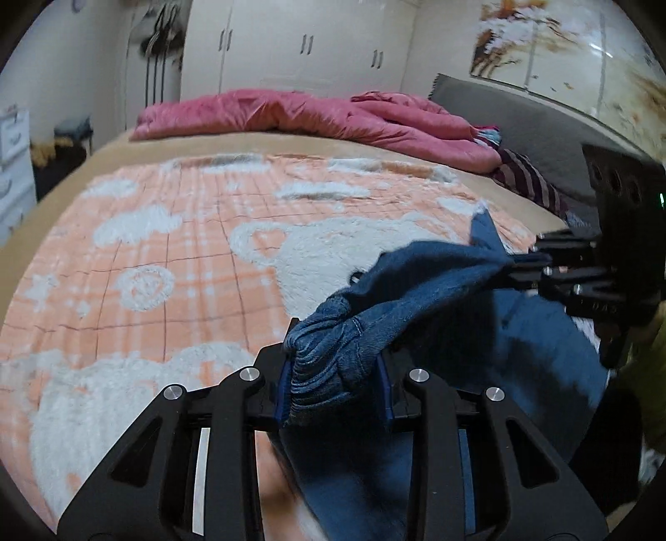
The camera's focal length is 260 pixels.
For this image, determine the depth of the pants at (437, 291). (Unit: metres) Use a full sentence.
The pants at (437, 291) sits 0.115 m from the camera.
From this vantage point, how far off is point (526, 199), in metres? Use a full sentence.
The camera sees point (526, 199) at a depth of 0.911 m.
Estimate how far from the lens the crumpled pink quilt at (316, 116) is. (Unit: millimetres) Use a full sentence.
Relative to the camera, the crumpled pink quilt at (316, 116) sits at a depth of 841 mm.
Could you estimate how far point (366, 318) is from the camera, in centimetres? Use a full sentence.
The range from the camera to point (366, 318) is 10.6 cm.
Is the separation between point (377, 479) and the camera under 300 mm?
yes
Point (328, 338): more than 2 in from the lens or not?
yes
